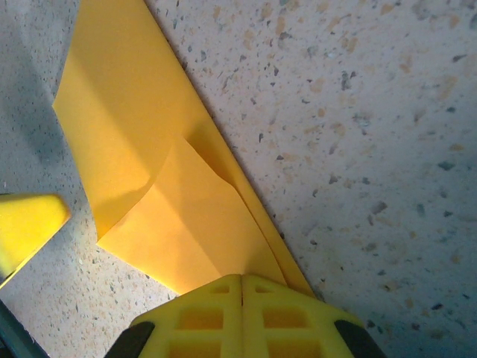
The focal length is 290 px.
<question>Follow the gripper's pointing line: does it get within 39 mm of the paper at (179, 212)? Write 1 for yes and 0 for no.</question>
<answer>1</answer>
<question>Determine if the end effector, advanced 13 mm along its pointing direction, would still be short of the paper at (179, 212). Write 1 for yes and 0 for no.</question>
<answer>1</answer>
